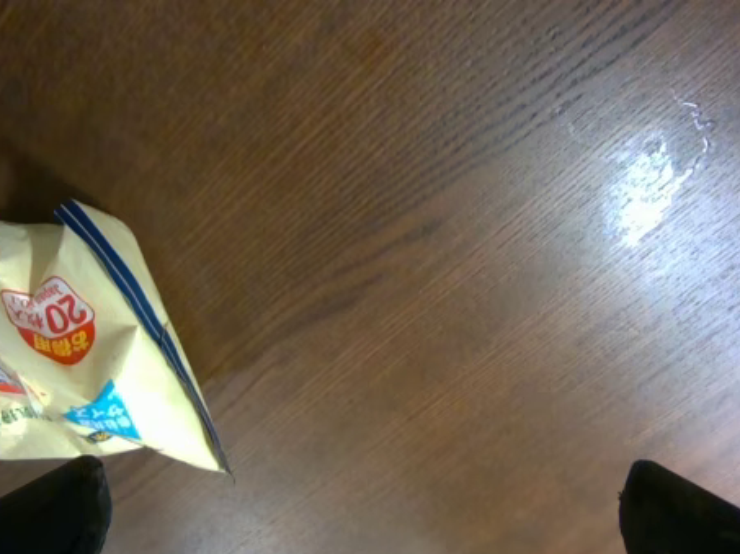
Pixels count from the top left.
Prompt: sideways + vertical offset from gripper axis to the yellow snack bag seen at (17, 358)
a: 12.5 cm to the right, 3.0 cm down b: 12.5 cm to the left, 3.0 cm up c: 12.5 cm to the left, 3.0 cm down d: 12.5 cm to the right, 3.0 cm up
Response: c: 12.5 cm to the left, 3.0 cm down

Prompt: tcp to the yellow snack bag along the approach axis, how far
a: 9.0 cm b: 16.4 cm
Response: a: 9.0 cm

